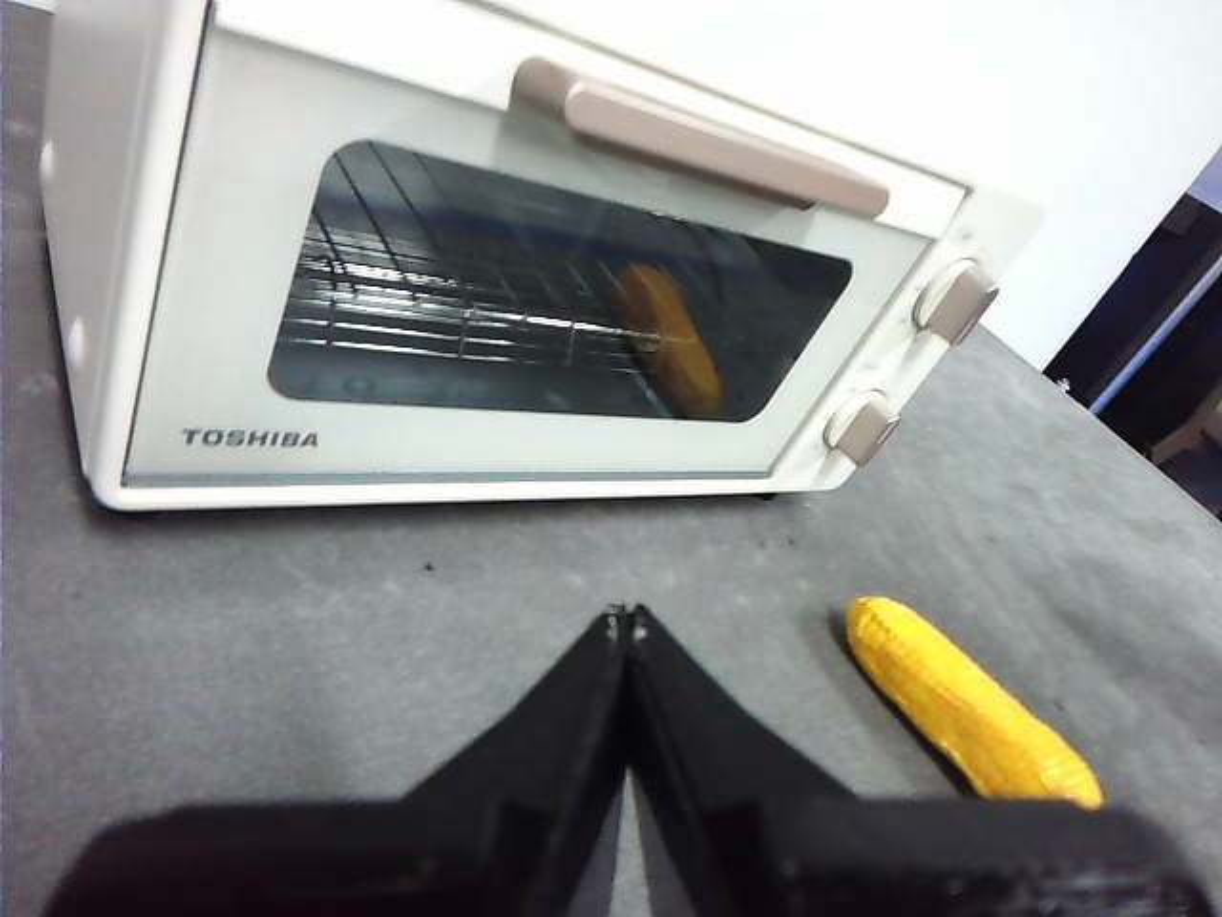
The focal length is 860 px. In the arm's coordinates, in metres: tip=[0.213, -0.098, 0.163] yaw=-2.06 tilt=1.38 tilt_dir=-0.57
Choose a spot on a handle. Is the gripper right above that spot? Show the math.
Handle: pixel (600, 113)
Spot straight below the gripper: below the picture
Offset right in the picture ≈ -0.025 m
Offset up in the picture ≈ 0.155 m
Picture right, in the arm's axes = (cos(yaw), sin(yaw)) = (cos(-2.06), sin(-2.06)) = (-0.470, -0.883)
Picture up, in the arm's axes = (-sin(yaw), cos(yaw)) = (0.883, -0.470)
Move = offset right · picture right + offset up · picture up = -0.025 · (-0.470, -0.883) + 0.155 · (0.883, -0.470) = (0.149, -0.051) m
Goal = tip + move = (0.213, -0.098) + (0.149, -0.051) = (0.362, -0.149) m
Distance to move = √(0.149² + (-0.051)²) = 0.157 m
Lined up (within 0.02 m)? 0.157 ≥ 0.02, so no
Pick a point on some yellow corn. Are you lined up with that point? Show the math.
Yellow corn: pixel (1012, 755)
Spot straight below the gripper: below the picture
Offset right in the picture ≈ 0.232 m
Offset up in the picture ≈ 0.153 m
Picture right, in the arm's axes = (cos(yaw), sin(yaw)) = (cos(-2.06), sin(-2.06)) = (-0.470, -0.883)
Picture up, in the arm's axes = (-sin(yaw), cos(yaw)) = (0.883, -0.470)
Move = offset right · picture right + offset up · picture up = 0.232 · (-0.470, -0.883) + 0.153 · (0.883, -0.470) = (0.026, -0.277) m
Goal = tip + move = (0.213, -0.098) + (0.026, -0.277) = (0.239, -0.375) m
Distance to move = √(0.026² + (-0.277)²) = 0.278 m
Lined up (within 0.02 m)? 0.278 ≥ 0.02, so no
